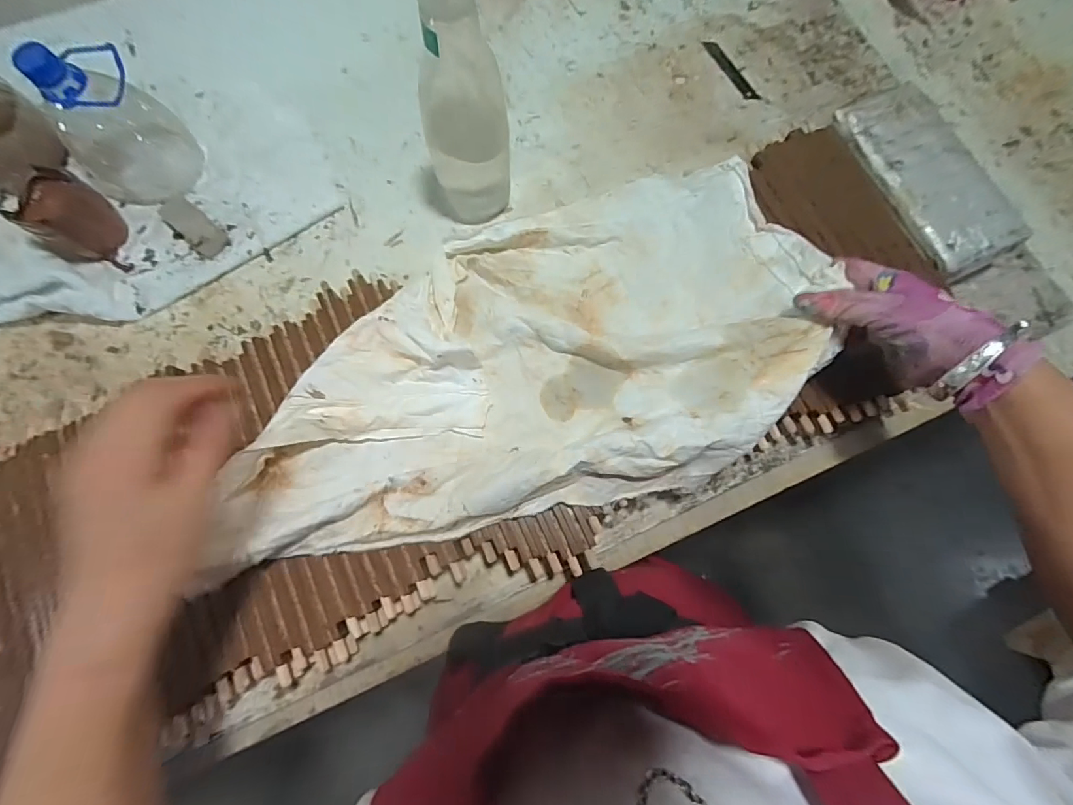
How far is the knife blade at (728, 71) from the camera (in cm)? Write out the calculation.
Opposite edges: (706, 41), (754, 100)
Real size ≈ 9.2 cm
Apparent size = √((754 − 706)² + (100 − 41)²) = 76 px
Focal length ≈ 470 px
Distance from the camera = focal length × real size / apparent size = 470 × 9.2 / 76 = 56.9 cm
